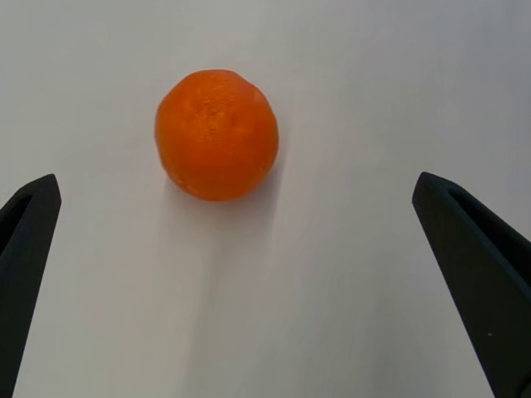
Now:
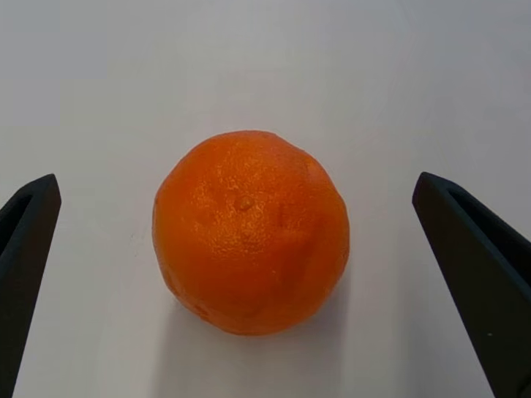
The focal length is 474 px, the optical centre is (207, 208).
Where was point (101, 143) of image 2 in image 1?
[115, 77]
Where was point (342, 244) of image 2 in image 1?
[272, 142]
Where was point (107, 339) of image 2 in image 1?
[118, 209]
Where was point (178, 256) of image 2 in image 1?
[171, 142]
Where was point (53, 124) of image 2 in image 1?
[79, 60]
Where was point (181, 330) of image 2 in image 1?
[168, 204]
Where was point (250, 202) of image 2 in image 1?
[216, 110]
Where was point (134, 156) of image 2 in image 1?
[140, 87]
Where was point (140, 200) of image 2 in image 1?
[143, 118]
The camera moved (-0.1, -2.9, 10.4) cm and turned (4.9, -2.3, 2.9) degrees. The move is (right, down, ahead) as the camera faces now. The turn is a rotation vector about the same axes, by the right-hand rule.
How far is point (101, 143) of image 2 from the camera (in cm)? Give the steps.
Match in image 1: (115, 77)
Lens distortion: small
Without the rotation = (115, 77) rotated by (-4.9, 2.3, -2.9) degrees = (131, 125)
Shift in x = 131 - 101 = 30 px
Pixels from centre = 131 - 207 = -76 px
Depth = (focal length · move right - pixels from centre · move ahead) / shift = (474 · (-0.1) - (-76) · 10.4) / 30 = (-47.4 - (-790.4)) / 30 = 743 / 30 = 24.8 cm
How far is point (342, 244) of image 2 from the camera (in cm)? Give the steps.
Match in image 1: (272, 142)
Lens distortion: small
Without the rotation = (272, 142) rotated by (-4.9, 2.3, -2.9) degrees = (288, 179)
Shift in y = 179 - 244 = -65 px
Pixels from centre = 179 - 208 = -29 px
Depth = (focal length · move down - pixels from centre · move ahead) / shift = (474 · (-2.9) - (-29) · 10.4) / (-65) = (-1374.6 - (-301.6)) / (-65) = -1073 / (-65) = 16.5 cm
